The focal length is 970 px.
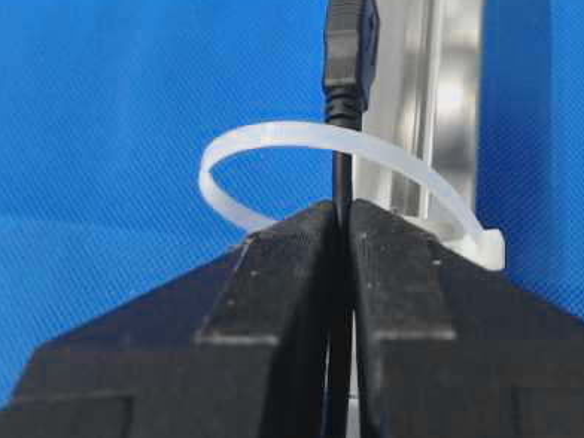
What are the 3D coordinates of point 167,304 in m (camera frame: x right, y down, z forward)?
(-0.012, 0.008, 0.093)

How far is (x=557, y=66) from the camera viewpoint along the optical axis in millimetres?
263

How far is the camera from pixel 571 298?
0.232 meters

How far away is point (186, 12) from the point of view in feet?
0.905

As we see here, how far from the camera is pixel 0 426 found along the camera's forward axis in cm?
7.0

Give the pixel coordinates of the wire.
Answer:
[343, 167]

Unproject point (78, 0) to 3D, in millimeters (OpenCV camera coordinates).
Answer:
(-61, -63, 279)

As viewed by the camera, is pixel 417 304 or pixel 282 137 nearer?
pixel 417 304

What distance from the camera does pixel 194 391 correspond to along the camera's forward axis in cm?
7.4

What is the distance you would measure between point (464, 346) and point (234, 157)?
7.06 inches

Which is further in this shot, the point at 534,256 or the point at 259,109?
the point at 259,109

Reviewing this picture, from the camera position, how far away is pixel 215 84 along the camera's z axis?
0.265 meters

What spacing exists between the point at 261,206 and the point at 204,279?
144mm

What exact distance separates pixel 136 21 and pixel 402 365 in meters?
0.216

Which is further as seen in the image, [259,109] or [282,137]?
[259,109]

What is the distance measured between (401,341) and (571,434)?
17mm

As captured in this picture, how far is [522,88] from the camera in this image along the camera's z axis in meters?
0.260

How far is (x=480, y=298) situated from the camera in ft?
0.307
